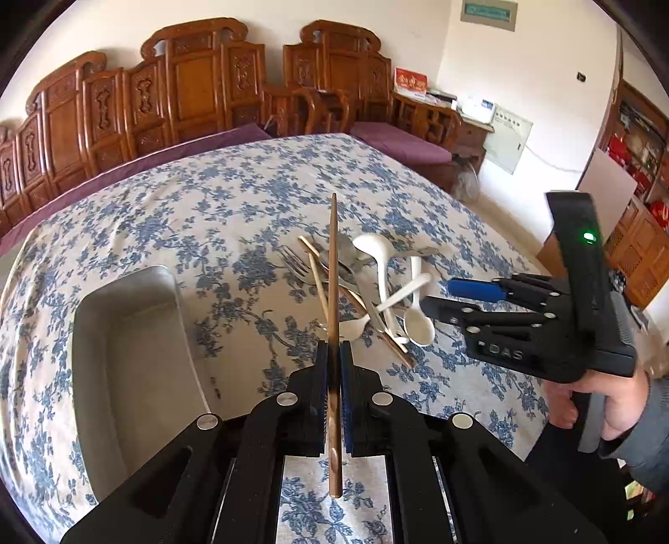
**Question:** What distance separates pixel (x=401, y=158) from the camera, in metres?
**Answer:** ~0.93 m.

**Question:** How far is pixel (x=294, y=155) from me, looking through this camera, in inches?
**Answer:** ~21 in.

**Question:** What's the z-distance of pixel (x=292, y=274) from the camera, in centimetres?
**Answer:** ~29 cm.

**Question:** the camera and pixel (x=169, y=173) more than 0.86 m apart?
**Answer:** No.

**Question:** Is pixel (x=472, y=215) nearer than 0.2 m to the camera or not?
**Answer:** No.

